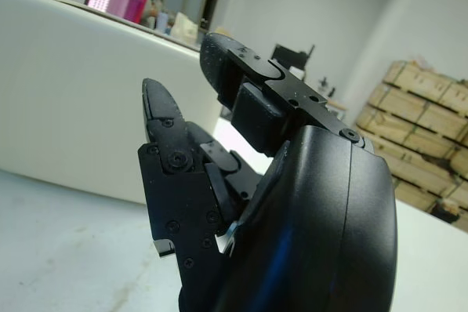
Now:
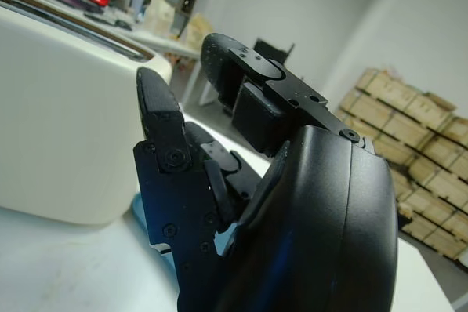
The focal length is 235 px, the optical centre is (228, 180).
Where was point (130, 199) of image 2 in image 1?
hidden
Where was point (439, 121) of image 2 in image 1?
out of view
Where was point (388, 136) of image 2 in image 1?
[424, 129]
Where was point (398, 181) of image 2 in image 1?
[439, 176]
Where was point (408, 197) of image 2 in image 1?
[452, 193]
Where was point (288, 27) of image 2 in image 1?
[306, 30]
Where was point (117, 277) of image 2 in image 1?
hidden
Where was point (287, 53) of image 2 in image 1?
[307, 55]
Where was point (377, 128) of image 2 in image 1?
[411, 122]
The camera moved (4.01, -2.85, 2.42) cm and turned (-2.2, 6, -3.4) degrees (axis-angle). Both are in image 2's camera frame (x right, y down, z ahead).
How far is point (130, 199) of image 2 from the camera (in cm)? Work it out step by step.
Same point in image 1: hidden, so can't triangulate
Depth by eye ≈ 25.1 cm
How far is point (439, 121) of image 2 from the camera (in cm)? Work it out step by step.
Same point in image 1: out of view, so can't triangulate
Depth by eye ≈ 262.7 cm
